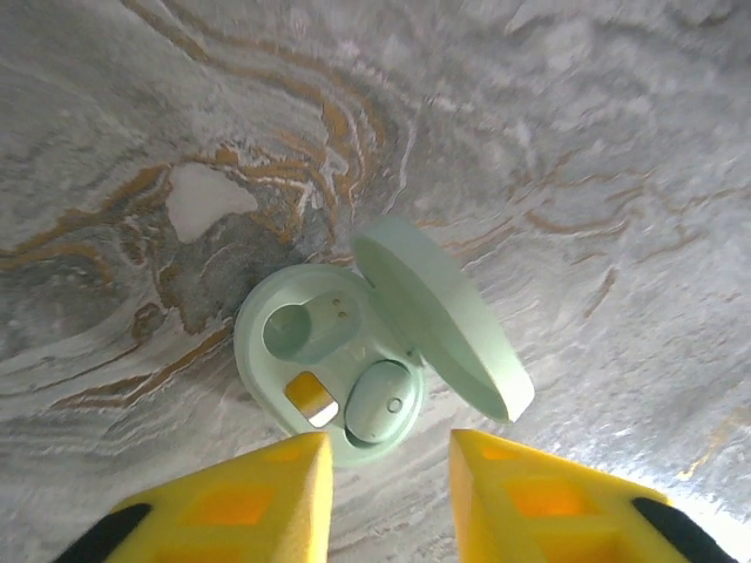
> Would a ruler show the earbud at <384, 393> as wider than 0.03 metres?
no
